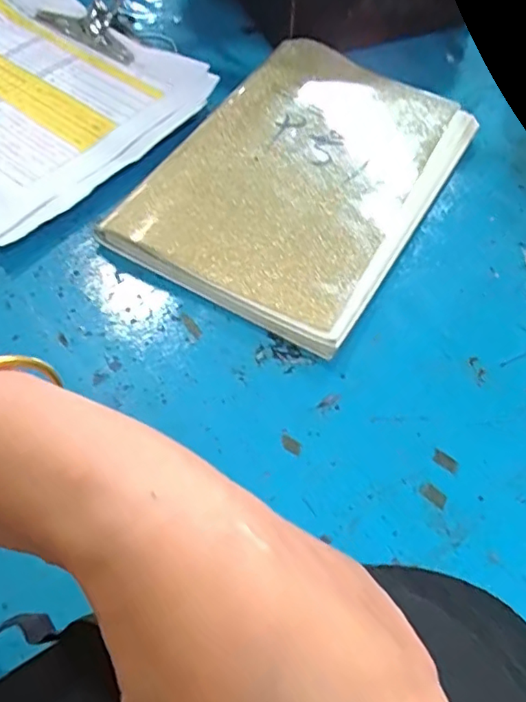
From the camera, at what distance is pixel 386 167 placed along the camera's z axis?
40.2 centimetres

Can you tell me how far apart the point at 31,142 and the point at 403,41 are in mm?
341

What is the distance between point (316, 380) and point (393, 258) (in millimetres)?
102

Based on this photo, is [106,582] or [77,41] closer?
[106,582]

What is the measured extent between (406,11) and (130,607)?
541 mm

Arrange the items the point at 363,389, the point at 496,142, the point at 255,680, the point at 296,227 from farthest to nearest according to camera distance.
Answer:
1. the point at 496,142
2. the point at 296,227
3. the point at 363,389
4. the point at 255,680

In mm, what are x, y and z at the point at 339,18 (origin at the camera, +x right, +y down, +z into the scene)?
(67, -293, 486)

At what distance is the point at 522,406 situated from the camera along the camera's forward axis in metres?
0.317

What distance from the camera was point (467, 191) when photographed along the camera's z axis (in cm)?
40.7

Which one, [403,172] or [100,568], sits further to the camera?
[403,172]

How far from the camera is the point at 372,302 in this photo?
1.152ft

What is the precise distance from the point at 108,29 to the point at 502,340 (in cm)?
41.8

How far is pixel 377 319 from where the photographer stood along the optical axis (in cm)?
34.4

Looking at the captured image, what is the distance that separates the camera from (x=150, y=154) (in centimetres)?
40.6

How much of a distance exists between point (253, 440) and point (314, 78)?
30.2 cm

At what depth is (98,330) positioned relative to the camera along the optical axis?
33.6cm

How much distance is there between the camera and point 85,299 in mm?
349

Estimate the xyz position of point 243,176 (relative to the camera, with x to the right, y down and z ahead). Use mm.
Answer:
(-13, -119, 379)

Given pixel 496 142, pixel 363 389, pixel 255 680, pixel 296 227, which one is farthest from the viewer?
pixel 496 142

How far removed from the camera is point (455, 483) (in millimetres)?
292

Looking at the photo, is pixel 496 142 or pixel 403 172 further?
pixel 496 142

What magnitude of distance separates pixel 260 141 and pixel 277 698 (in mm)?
364

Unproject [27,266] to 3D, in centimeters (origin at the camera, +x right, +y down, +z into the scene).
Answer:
(-15.4, -5.5, 36.0)
